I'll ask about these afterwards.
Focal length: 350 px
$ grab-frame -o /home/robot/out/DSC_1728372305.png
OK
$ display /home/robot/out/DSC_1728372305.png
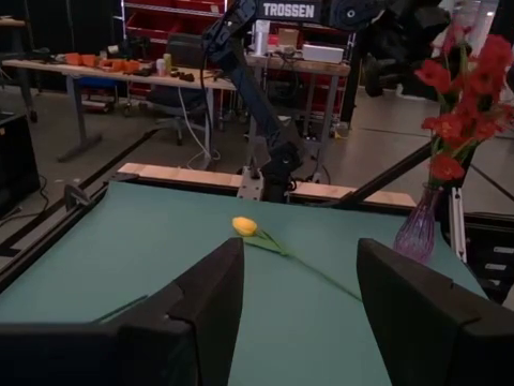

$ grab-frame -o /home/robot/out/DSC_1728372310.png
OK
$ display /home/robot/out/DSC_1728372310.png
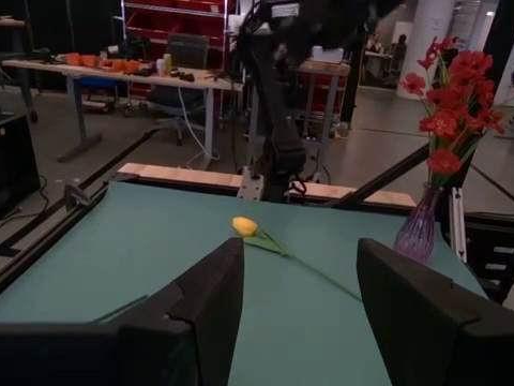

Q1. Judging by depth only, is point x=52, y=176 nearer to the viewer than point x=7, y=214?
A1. No.

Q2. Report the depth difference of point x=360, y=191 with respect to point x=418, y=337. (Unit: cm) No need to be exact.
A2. 68cm.

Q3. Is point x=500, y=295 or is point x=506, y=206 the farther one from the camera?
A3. Point x=506, y=206.

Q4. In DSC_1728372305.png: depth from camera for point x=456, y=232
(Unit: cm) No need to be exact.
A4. 68cm.

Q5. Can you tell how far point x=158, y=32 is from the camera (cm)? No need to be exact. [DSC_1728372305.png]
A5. 373cm.

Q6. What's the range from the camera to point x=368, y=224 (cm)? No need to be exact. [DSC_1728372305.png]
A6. 73cm.

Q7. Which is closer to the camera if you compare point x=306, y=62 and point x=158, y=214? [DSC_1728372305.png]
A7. Point x=158, y=214.

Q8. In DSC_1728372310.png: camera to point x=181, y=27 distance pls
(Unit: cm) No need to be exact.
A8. 379cm.

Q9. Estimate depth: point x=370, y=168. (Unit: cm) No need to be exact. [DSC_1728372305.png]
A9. 347cm.

